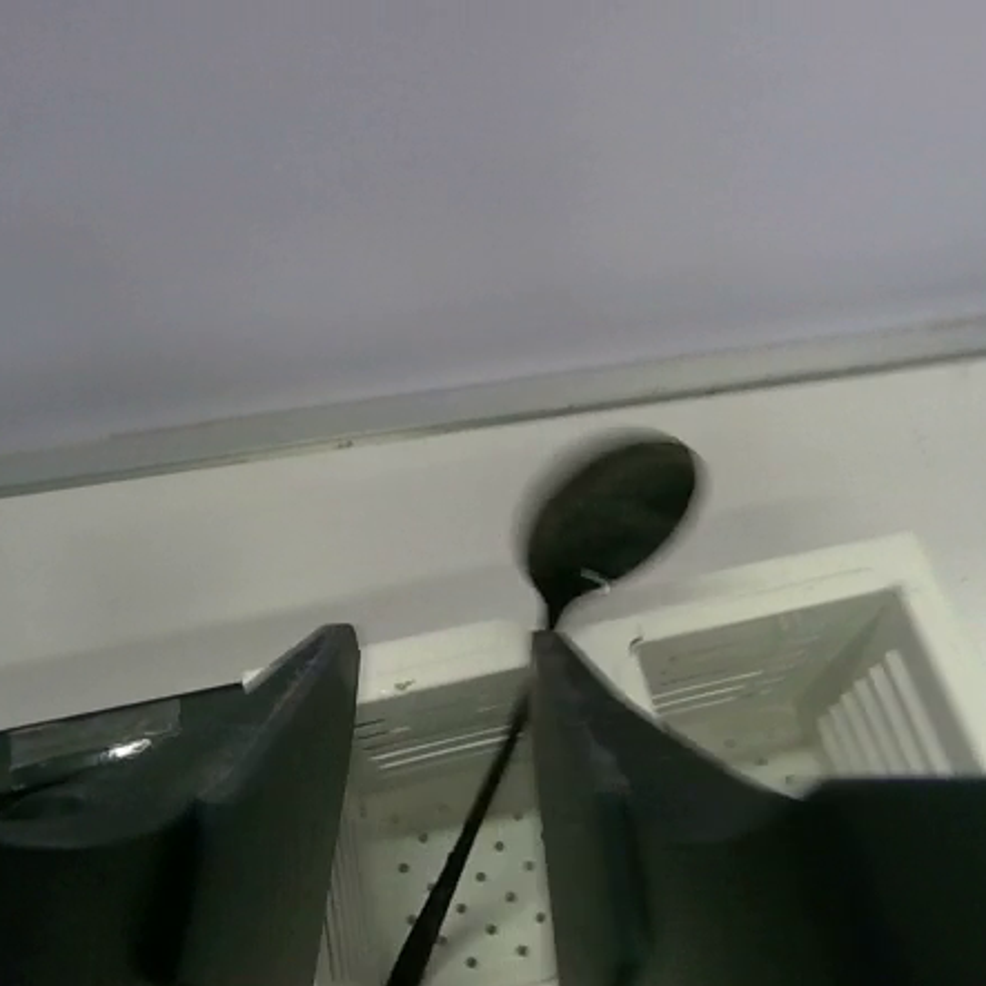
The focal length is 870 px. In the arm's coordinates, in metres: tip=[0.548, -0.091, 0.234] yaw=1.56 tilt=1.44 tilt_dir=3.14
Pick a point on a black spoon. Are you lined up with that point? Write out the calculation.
Black spoon: at (619, 501)
Where the gripper would land if lowered vertically: (474, 874)
Offset right in the picture ~ 0.035 m
Offset up in the picture ~ 0.039 m
Picture right, in the arm's axes = (cos(yaw), sin(yaw)) = (cos(1.56), sin(1.56)) = (0.011, 1.000)
Picture up, in the arm's axes = (-sin(yaw), cos(yaw)) = (-1.000, 0.011)
Move = offset right * picture right + offset up * picture up = 0.035 * (0.011, 1.000) + 0.039 * (-1.000, 0.011) = (-0.039, 0.035) m
Goal = tip + move = (0.548, -0.091) + (-0.039, 0.035) = (0.509, -0.056) m
Length of the move = sqrt((-0.039)**2 + 0.035**2) = 0.052 m
Lined up (within 0.02 m)? 0.052 >= 0.02, so no
